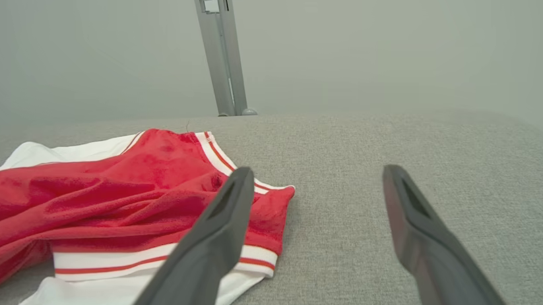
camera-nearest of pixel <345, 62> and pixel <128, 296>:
Pixel <128, 296>.
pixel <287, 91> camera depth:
0.785 meters.
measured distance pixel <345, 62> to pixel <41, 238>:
0.649 meters.
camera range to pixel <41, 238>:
0.229 meters.
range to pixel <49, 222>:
0.234 meters.
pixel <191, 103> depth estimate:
0.811 meters.
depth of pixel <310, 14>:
0.685 meters.
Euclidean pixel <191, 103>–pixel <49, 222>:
0.602 meters.
